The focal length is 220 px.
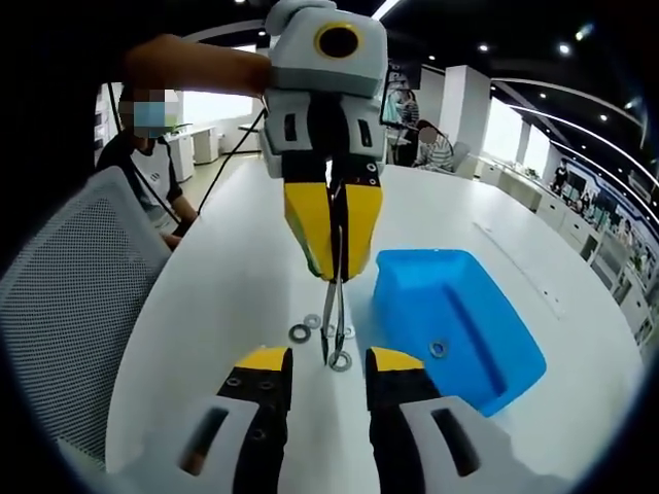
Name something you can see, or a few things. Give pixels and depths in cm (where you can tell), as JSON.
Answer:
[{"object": "tweezers", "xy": [340, 307]}, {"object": "washer", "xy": [340, 360], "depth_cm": 16.3}]

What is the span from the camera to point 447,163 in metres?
1.861

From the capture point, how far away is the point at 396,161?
221.9cm

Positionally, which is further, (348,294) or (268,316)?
(348,294)

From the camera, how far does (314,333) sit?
18.3 centimetres

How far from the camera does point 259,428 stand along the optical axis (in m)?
0.050

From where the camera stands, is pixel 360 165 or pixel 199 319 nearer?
pixel 360 165

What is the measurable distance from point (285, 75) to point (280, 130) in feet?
0.145

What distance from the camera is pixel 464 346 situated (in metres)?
0.171

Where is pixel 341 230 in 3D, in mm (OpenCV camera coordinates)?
(5, -10, 105)

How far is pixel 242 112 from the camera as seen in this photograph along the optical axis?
339.3cm

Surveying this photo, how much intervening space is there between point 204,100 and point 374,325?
194.01 inches

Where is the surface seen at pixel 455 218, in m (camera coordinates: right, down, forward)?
(0.277, -0.073, 0.423)

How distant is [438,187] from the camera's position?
0.602 metres

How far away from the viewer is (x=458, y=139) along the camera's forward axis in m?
3.143

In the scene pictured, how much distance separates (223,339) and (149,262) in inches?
6.55

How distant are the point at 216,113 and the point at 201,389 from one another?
4793mm

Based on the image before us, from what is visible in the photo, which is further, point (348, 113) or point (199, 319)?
point (199, 319)
